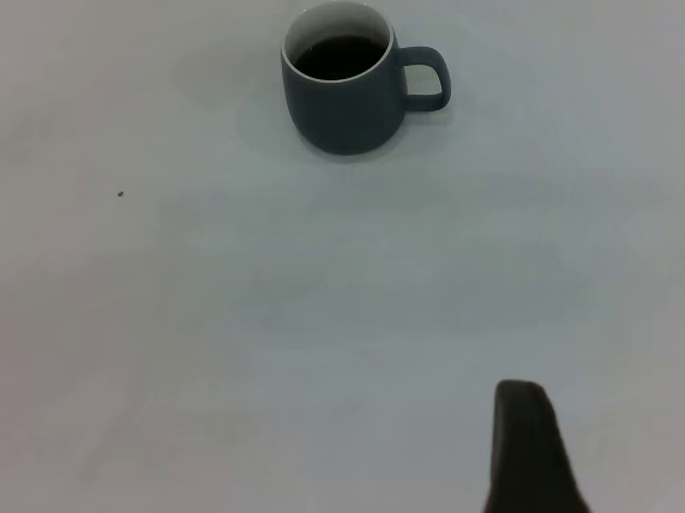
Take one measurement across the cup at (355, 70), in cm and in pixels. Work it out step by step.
True size ≈ 11.3 cm
Edge pixels: (316, 6), (394, 133)
Size in pixels = √((394 - 316)² + (133 - 6)²) = 149 px
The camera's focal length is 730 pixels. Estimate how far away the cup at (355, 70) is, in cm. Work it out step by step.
Distance from the camera = focal length × true size / size in pixels = 730 × 11.3 / 149 = 55.4 cm
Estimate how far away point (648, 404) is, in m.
0.462
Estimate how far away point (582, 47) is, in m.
0.613
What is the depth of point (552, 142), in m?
0.567
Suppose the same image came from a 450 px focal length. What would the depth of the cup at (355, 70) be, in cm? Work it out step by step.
Distance from the camera = focal length × true size / size in pixels = 450 × 11.3 / 149 = 34.1 cm
